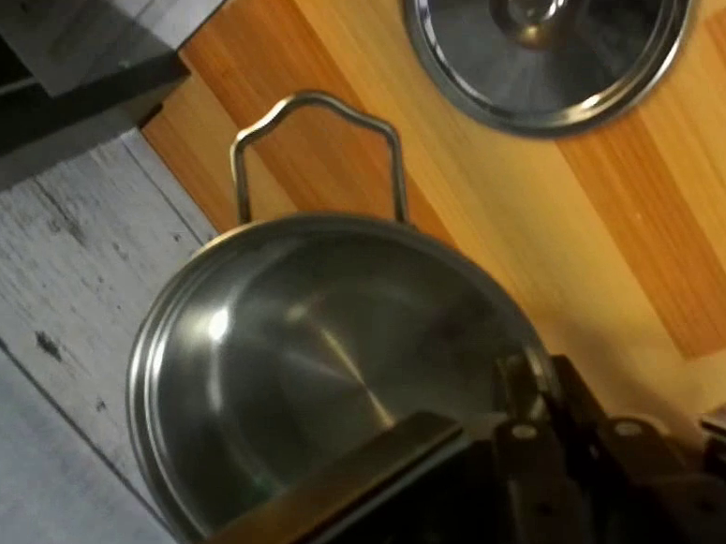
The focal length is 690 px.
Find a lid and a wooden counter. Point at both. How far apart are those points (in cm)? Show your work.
Lid: pixel (543, 64), depth ≈ 24.1 cm
Wooden counter: pixel (508, 194), depth ≈ 27.2 cm
Offset across the image ≈ 4.1 cm
Depth offset = 27.2 - 24.1 = 3.1 cm
Distance = sqrt(offset across the image^2 + depth offset^2) = sqrt(4.1^2 + 3.1^2) = 5.1 cm
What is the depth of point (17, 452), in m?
0.240
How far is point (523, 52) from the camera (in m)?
0.242
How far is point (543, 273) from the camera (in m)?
0.285
